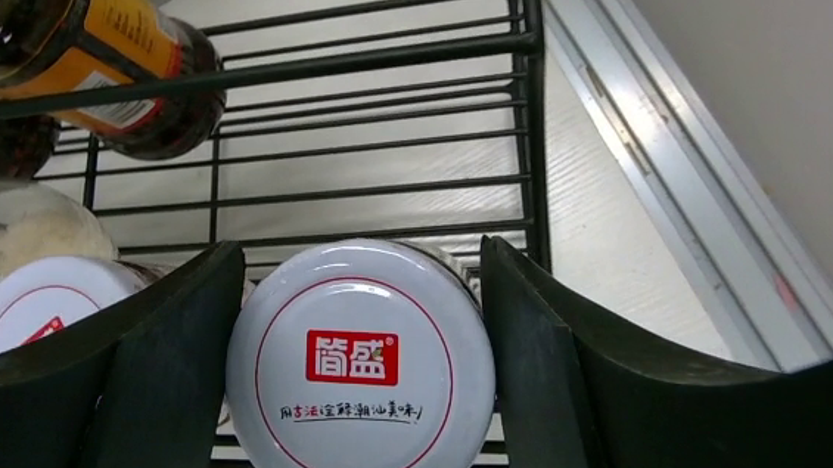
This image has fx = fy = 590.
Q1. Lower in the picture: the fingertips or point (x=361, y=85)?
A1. the fingertips

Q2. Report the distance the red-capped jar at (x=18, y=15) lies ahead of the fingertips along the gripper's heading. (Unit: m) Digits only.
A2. 0.055

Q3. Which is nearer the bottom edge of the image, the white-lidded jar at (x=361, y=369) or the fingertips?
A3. the white-lidded jar at (x=361, y=369)

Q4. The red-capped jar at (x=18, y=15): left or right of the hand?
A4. left

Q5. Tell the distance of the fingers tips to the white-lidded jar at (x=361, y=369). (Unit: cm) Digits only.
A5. 3.9

